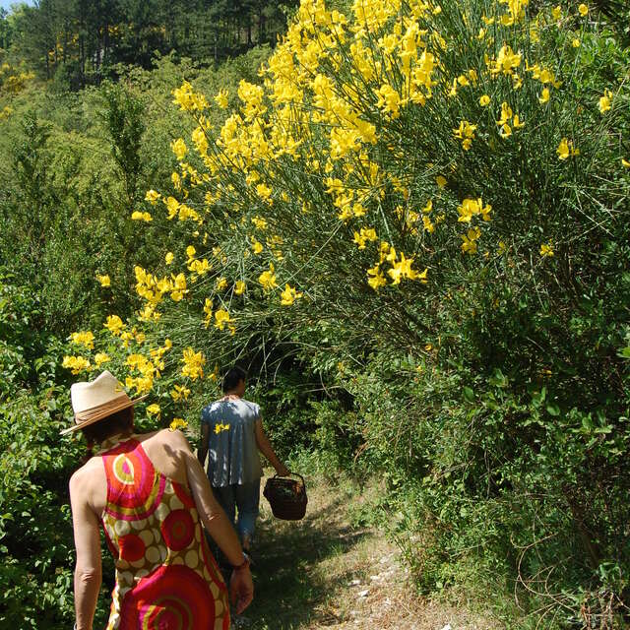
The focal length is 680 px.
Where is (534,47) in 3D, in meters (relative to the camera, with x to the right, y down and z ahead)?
(0.96, -1.17, 3.01)

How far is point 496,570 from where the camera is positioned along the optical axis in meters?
3.84

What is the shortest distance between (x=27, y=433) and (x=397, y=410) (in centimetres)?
198

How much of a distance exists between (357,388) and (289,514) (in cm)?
99

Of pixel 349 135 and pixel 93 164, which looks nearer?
pixel 349 135

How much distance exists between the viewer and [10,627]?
10.9 ft

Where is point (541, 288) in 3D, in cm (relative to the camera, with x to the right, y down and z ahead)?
(92, -11, 277)

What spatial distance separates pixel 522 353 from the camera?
2.57 metres

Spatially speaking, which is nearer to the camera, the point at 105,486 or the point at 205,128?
the point at 105,486

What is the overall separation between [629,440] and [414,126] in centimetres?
148

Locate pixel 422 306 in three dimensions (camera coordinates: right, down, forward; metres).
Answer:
(0.46, -0.04, 2.93)

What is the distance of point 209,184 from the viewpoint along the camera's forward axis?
3.44 metres

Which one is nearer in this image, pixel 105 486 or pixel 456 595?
pixel 105 486

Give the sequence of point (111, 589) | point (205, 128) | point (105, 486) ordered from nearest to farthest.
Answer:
point (105, 486), point (205, 128), point (111, 589)

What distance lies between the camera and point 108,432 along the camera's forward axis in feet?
8.00

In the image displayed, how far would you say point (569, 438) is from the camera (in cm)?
261

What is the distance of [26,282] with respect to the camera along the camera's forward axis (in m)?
6.04

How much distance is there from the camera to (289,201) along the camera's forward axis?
10.0 ft

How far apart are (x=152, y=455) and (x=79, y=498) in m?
0.28

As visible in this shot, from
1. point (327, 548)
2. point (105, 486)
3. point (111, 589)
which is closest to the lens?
point (105, 486)

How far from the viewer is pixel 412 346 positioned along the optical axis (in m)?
3.01

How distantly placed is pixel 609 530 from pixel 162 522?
6.61 feet

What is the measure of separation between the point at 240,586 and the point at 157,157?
31.0ft
